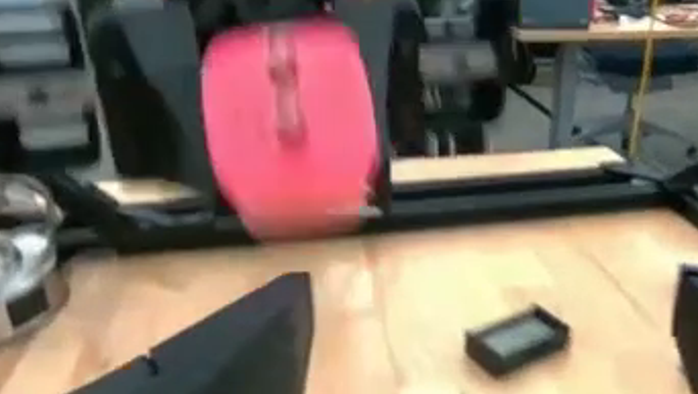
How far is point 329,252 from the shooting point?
0.55 metres

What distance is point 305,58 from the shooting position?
0.442 feet

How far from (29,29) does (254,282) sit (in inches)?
12.52

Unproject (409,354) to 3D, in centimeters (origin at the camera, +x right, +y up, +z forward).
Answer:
(3.9, -10.0, 42.0)

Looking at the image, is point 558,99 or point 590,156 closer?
point 590,156

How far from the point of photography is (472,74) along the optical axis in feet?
0.81

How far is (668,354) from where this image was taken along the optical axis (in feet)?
1.31

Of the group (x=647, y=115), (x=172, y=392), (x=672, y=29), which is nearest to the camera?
(x=172, y=392)

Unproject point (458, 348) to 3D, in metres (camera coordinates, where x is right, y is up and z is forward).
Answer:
(0.071, -0.097, 0.420)

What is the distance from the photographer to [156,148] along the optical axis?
8.03 inches

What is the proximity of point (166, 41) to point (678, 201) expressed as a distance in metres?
0.53

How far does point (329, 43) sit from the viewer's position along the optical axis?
0.14 meters

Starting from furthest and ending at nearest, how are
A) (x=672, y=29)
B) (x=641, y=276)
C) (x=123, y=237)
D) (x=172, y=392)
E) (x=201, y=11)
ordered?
(x=672, y=29), (x=123, y=237), (x=641, y=276), (x=201, y=11), (x=172, y=392)

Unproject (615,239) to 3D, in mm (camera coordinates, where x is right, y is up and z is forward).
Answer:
(229, -37, 544)

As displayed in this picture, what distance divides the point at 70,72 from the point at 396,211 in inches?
15.22

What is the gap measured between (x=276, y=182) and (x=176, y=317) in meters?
0.37

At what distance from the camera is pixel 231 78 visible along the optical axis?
0.441ft

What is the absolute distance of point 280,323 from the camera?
0.09m

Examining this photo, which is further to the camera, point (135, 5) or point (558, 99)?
point (558, 99)

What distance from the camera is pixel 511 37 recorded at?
9.50 inches

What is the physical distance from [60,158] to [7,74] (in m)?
0.03

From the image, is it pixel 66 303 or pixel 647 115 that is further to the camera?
pixel 647 115

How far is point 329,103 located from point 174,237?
0.45m
